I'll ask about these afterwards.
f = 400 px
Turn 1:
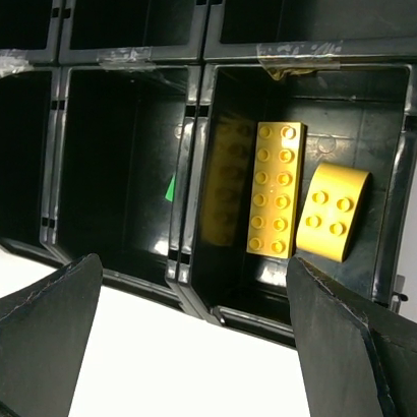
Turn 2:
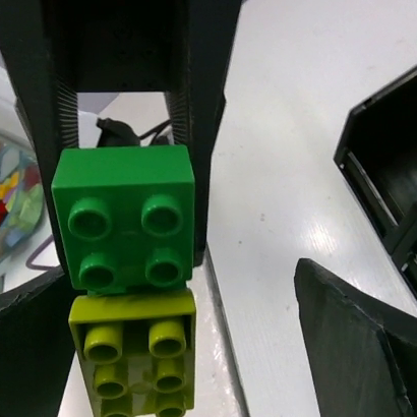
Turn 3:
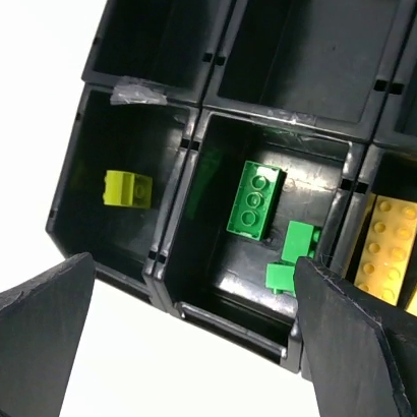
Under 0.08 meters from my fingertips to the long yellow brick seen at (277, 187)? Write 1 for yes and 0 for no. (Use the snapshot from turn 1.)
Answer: 0
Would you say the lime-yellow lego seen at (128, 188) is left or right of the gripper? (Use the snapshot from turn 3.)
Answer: Left
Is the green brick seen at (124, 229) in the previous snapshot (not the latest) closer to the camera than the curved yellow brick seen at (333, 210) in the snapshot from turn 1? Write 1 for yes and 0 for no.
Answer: 1
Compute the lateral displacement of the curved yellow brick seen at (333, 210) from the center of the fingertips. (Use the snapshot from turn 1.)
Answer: 0.085 meters to the right
